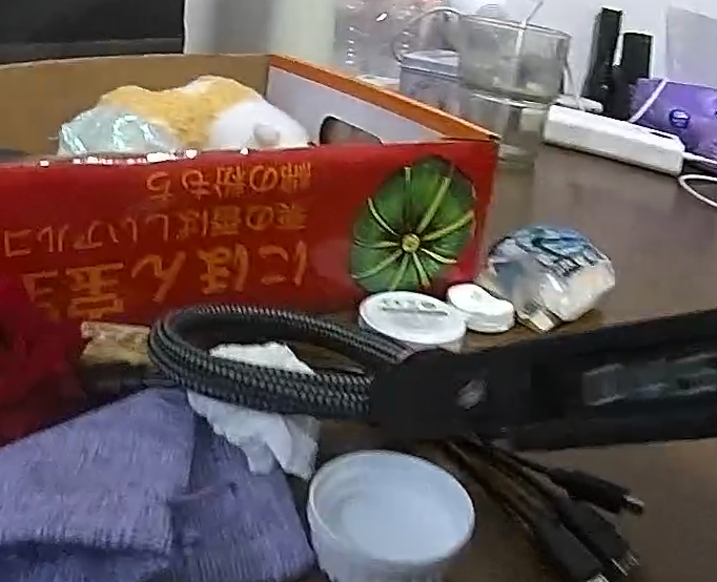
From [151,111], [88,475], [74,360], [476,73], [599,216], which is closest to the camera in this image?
[88,475]

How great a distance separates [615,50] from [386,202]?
2.572 ft

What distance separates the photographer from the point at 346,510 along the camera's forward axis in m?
0.186

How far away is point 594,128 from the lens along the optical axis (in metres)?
0.678

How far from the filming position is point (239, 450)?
20.4 cm

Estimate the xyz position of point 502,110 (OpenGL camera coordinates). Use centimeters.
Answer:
(10.9, 13.6, -57.5)

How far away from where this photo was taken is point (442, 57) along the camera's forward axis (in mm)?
653

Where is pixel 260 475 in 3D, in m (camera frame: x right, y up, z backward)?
(-0.025, -0.048, -0.198)

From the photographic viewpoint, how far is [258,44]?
78.1 cm

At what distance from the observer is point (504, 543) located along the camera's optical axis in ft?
0.660

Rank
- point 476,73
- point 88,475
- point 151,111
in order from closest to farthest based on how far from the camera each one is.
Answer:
1. point 88,475
2. point 151,111
3. point 476,73

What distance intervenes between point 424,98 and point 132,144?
0.361 metres

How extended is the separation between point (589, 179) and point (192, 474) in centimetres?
48.5

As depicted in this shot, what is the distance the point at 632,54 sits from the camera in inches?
36.26

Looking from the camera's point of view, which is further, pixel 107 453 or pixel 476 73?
pixel 476 73

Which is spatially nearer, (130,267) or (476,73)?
(130,267)

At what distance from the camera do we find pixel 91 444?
0.182 meters

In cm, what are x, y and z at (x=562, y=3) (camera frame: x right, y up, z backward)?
(26.5, 36.5, -92.4)

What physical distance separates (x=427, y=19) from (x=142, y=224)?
0.620 meters

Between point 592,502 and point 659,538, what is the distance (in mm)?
24

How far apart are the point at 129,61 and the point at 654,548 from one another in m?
0.387

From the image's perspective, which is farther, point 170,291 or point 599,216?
point 599,216

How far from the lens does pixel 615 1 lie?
37.60 inches
